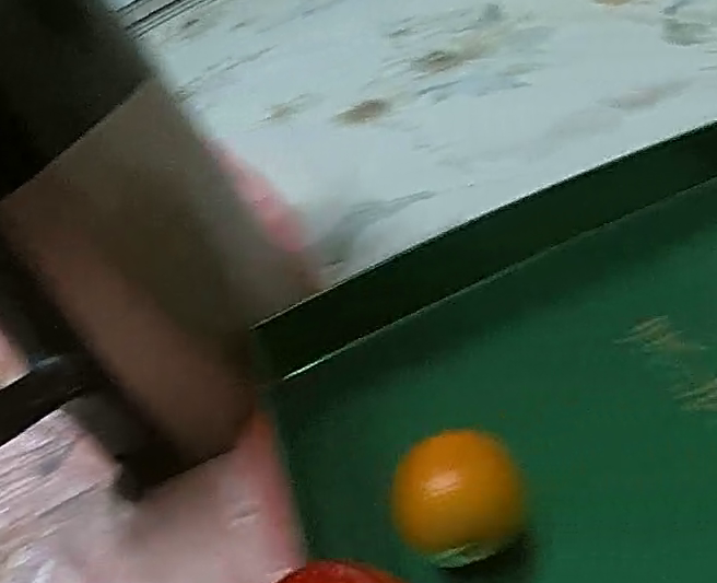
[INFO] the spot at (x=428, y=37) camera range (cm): 62.5
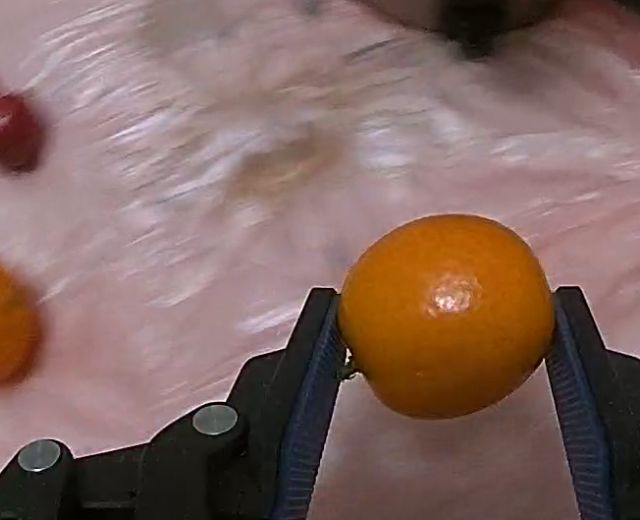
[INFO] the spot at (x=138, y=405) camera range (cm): 18.9
